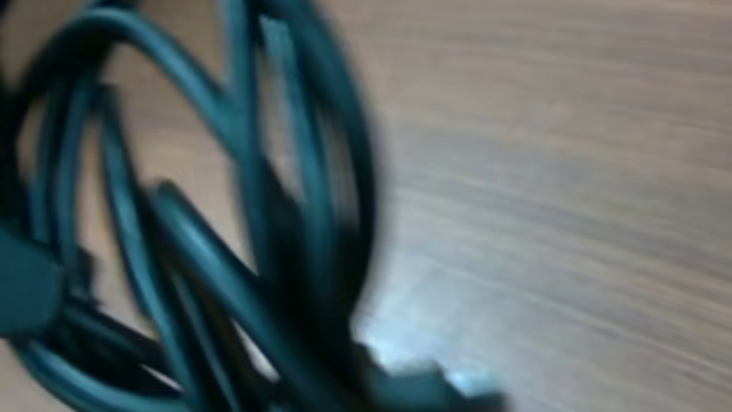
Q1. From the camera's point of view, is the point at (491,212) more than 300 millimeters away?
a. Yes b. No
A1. a.

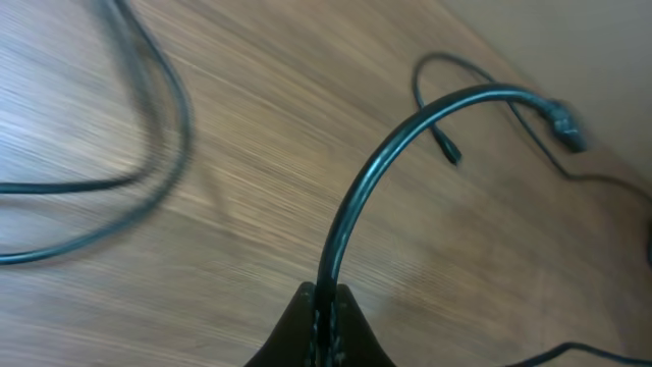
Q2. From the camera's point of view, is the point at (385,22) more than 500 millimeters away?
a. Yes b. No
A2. b.

